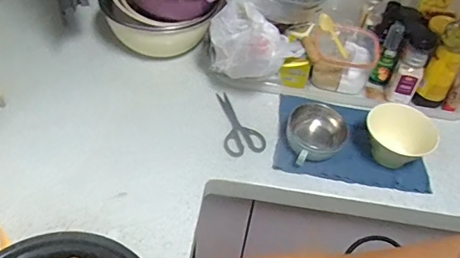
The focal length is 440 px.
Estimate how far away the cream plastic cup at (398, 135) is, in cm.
81.8
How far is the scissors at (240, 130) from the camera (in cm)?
88.7
